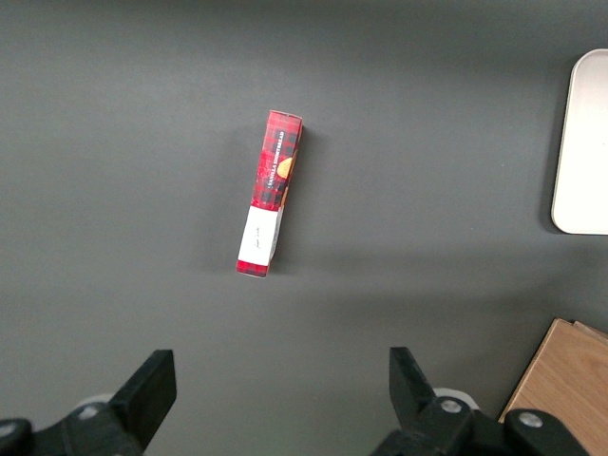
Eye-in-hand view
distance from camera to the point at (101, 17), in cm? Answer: Its depth is about 49.8cm.
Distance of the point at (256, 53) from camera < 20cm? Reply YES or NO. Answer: NO.
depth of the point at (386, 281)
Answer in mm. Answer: That's 572mm.
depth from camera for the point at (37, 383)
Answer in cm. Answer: Depth: 59.4cm.
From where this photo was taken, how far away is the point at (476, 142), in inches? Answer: 21.1in.
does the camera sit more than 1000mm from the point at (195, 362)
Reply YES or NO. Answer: NO.
